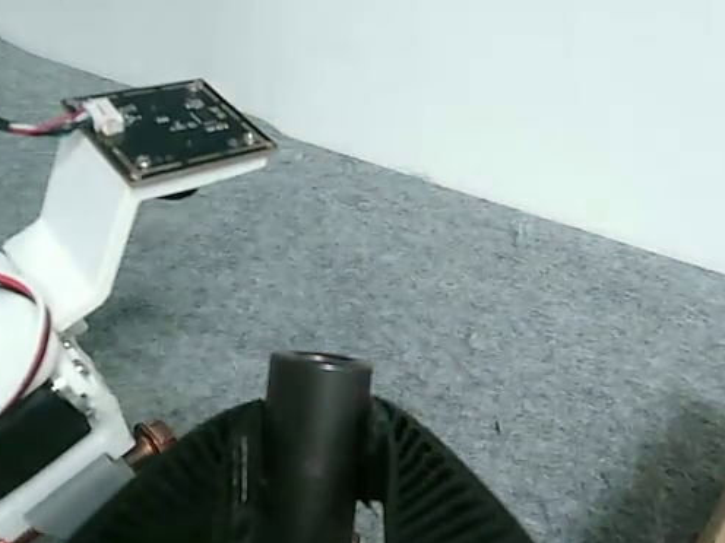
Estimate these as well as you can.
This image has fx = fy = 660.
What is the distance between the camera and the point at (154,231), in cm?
37.7 cm

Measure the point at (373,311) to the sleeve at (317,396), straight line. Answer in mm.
225 mm

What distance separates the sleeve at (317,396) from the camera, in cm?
11.7 cm

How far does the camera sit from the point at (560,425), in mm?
290 mm

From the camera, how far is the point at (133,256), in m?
0.355 m

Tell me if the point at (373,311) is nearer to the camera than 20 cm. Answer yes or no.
no

